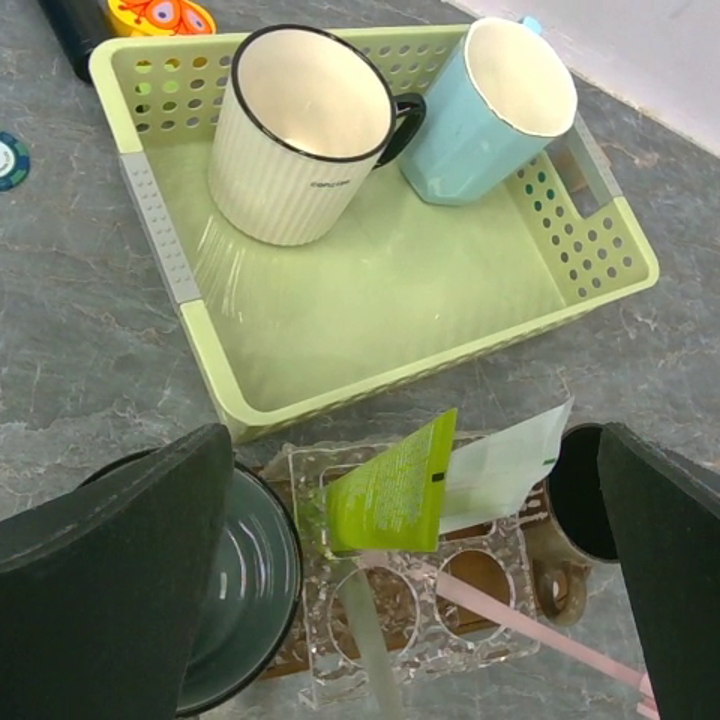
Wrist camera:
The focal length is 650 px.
How much further along its pointing direction must the tool tip go to reach the level of the dark mug @ (584, 495) (metres)? Number only. Answer: 0.079
Which way is the pale tube @ (509, 462) from the gripper, left or right? Answer: right
how much left or right till im lined up with the dark mug @ (584, 495)
In metres, please. Number only. Use signs: + is right. Answer: 0.087
The green basket @ (389, 300), relative to the gripper: left side or right side? Answer: left
Sideways, where's the green tube @ (393, 488) compared to the fingertips (metres)? Number only. Use signs: + is right. Answer: -0.008
